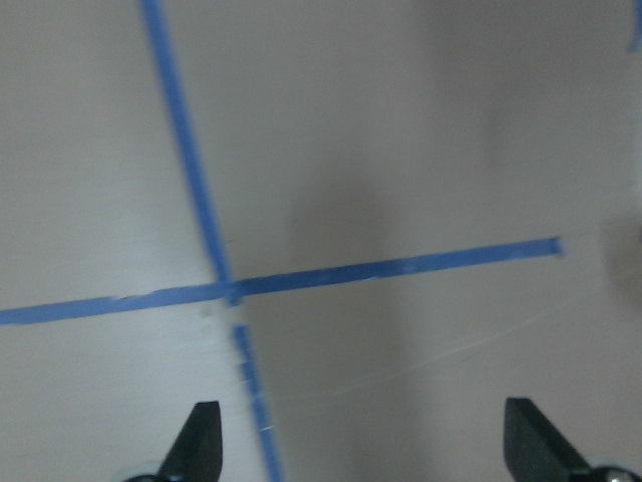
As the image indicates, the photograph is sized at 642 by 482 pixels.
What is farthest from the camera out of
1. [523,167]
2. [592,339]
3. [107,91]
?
[592,339]

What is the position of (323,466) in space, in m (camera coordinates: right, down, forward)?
(0.000, 0.132, 0.275)

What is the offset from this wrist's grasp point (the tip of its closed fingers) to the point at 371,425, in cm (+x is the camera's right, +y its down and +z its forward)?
(1.6, 4.9, 11.2)

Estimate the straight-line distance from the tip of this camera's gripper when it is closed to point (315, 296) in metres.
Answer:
0.098

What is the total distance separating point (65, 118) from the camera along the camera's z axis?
0.221 meters

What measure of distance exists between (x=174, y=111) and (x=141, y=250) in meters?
0.072

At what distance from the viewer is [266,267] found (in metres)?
0.246

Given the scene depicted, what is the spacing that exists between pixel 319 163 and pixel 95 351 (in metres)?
0.155

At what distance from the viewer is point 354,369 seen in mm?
263

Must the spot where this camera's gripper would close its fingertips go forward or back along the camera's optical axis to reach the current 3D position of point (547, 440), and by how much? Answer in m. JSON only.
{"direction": "back", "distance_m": 0.042}

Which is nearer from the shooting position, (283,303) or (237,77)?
(237,77)

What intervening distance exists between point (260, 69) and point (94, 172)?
0.312 ft

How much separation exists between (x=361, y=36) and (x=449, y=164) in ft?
0.255

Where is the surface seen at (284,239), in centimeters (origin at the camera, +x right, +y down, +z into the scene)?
(-2.1, -0.2, 24.4)

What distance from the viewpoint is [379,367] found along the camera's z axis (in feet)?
0.868

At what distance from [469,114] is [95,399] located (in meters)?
0.250

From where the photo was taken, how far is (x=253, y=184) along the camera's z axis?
23.6 centimetres

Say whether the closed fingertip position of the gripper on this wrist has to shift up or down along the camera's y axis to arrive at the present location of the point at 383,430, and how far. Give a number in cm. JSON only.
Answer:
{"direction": "down", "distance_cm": 5.2}

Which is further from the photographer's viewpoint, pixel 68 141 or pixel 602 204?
pixel 602 204

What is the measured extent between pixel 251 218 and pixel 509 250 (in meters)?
0.142

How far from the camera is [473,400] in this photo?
0.274 m

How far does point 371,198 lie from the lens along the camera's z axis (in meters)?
0.243

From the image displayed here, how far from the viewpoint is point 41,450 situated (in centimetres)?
25.7

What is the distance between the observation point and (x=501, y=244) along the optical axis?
255 millimetres

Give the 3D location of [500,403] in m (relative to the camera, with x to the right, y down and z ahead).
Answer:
(0.105, 0.095, 0.276)

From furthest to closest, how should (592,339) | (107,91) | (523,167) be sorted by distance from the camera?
(592,339)
(523,167)
(107,91)

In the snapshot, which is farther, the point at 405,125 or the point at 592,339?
the point at 592,339
